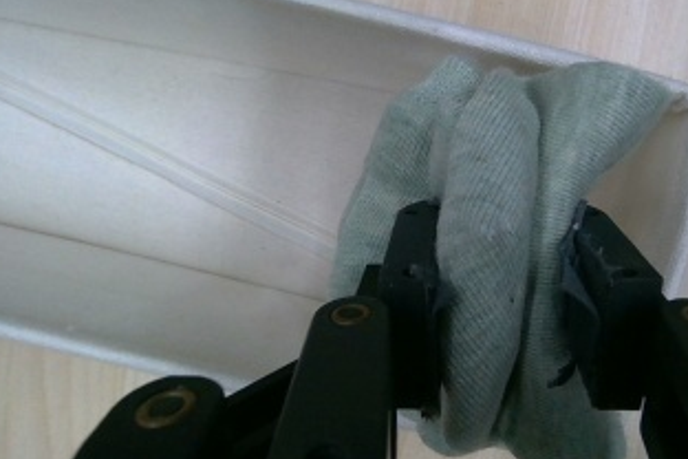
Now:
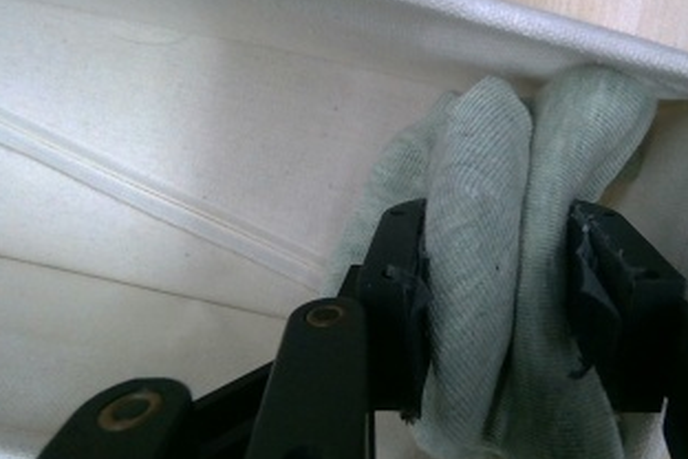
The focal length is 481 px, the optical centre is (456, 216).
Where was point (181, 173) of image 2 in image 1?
[261, 182]
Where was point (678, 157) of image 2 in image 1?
[658, 155]
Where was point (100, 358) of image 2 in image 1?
[184, 339]
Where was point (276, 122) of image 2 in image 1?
[338, 140]
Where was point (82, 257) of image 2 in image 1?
[178, 250]
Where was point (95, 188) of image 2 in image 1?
[192, 194]
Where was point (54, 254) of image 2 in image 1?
[156, 248]
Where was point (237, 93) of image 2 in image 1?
[307, 117]
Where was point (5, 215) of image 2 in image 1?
[121, 215]
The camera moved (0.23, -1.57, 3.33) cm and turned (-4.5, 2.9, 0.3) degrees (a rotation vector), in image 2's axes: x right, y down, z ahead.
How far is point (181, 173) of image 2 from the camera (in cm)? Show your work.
Same point in image 1: (261, 182)
Lens distortion: small
Without the rotation = (261, 182) rotated by (4.5, -2.9, -0.3) degrees = (230, 144)
Disparity in x = 230 − 181 = 49 px
Pixels from centre = 230 − 456 = -226 px
Depth = (focal length × move right − pixels from centre × move ahead) / disparity = (481 × 0.23 − (-226) × 3.33) / 49 = (110.63 − (-752.58)) / 49 = 863.21 / 49 = 17.6 cm
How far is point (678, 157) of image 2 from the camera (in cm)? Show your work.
Same point in image 1: (658, 155)
Lens distortion: small
Without the rotation = (658, 155) rotated by (4.5, -2.9, -0.3) degrees = (632, 117)
Disparity in x = 632 − 678 = -46 px
Pixels from centre = 632 − 456 = 176 px
Depth = (focal length × move right − pixels from centre × move ahead) / disparity = (481 × 0.23 − 176 × 3.33) / (-46) = (110.63 − 586.08) / (-46) = -475.45 / (-46) = 10.3 cm
